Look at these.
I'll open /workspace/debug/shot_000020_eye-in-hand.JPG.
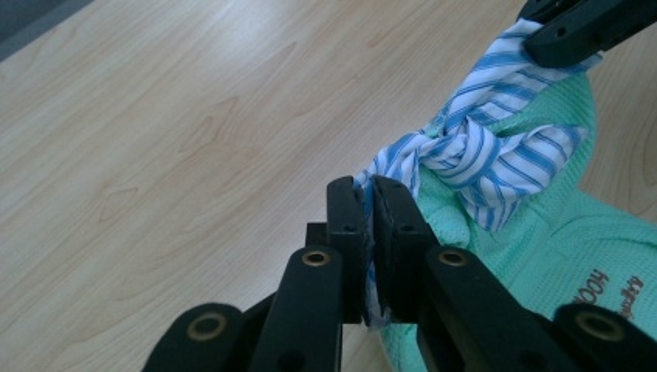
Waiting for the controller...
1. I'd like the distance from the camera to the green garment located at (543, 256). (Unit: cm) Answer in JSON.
{"value_cm": 20}
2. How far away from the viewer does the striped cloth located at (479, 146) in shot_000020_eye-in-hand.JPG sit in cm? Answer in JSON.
{"value_cm": 10}
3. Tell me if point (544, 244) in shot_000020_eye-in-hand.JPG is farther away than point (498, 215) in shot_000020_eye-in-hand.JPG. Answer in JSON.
{"value": true}
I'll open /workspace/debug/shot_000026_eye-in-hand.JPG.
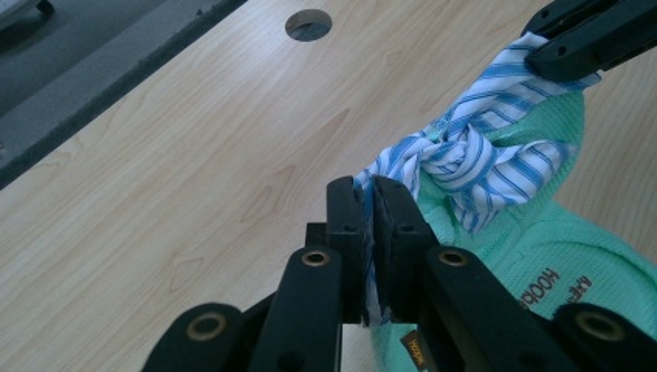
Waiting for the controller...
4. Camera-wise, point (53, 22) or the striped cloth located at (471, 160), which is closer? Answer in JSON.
{"value": "striped cloth located at (471, 160)"}
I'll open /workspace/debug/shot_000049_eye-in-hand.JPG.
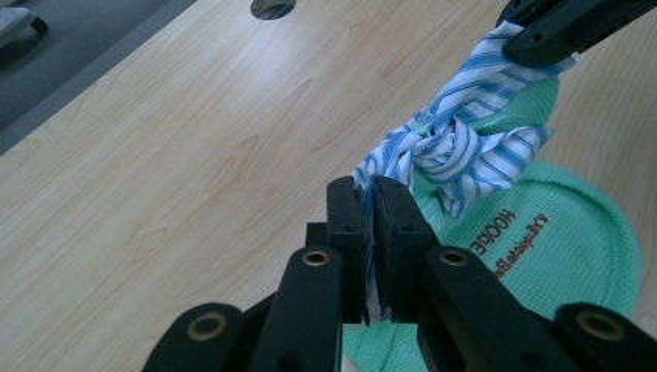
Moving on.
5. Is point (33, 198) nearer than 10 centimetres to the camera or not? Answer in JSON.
{"value": false}
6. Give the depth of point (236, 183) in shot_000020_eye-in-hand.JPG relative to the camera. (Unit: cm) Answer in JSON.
{"value_cm": 23}
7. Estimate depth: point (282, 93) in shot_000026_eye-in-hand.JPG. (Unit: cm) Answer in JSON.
{"value_cm": 31}
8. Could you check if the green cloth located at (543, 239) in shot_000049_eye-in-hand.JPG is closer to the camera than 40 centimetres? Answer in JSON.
{"value": true}
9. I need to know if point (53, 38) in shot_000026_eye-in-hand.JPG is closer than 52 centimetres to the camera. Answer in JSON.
{"value": false}
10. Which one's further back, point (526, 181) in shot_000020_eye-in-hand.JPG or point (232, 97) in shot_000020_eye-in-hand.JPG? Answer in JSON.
{"value": "point (232, 97) in shot_000020_eye-in-hand.JPG"}
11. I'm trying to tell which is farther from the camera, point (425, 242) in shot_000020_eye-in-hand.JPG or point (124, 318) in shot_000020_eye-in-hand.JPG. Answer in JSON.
{"value": "point (124, 318) in shot_000020_eye-in-hand.JPG"}
